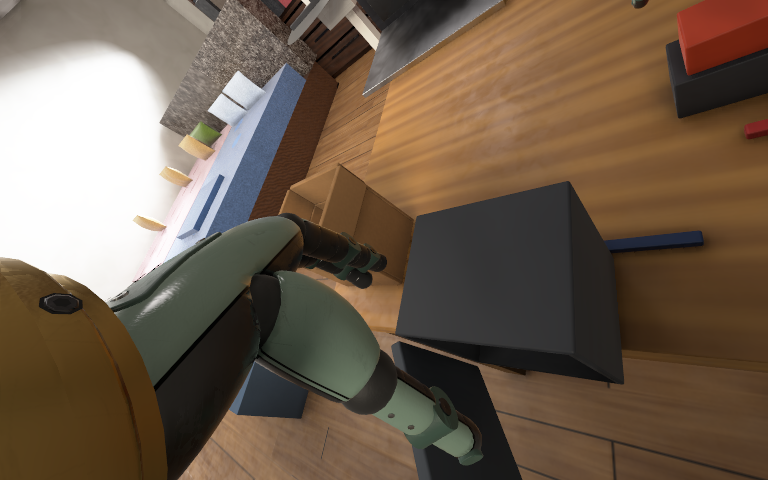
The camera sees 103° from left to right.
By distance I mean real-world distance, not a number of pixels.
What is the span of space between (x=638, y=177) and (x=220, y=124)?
16.850 feet

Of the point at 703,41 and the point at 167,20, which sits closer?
the point at 703,41

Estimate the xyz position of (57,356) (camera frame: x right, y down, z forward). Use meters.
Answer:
(-0.037, 0.013, 0.035)

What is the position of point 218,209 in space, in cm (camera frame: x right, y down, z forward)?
(-130.5, -24.0, 244.4)

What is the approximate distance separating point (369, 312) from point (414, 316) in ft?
0.887

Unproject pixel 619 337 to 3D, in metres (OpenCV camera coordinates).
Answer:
(0.212, 0.088, 0.279)

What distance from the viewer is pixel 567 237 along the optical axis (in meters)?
0.206

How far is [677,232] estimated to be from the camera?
0.945ft

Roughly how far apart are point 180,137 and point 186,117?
66.4 cm

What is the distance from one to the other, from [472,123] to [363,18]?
4.083ft

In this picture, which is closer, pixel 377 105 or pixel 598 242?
pixel 598 242

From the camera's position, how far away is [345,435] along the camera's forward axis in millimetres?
1423

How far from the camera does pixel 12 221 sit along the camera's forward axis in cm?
360.1

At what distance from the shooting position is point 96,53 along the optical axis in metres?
4.347

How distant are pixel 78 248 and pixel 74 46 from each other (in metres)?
2.748

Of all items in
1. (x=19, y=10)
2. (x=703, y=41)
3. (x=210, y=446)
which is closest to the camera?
(x=703, y=41)

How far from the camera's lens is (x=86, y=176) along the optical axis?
13.474 ft

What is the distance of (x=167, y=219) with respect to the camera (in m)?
4.352

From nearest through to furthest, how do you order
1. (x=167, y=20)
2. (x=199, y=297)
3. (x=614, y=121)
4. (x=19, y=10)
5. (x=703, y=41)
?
(x=199, y=297)
(x=703, y=41)
(x=614, y=121)
(x=19, y=10)
(x=167, y=20)

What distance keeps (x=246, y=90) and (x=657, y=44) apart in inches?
136.91

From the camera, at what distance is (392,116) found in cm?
75.4

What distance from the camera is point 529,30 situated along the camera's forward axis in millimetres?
544

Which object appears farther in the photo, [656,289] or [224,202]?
[224,202]
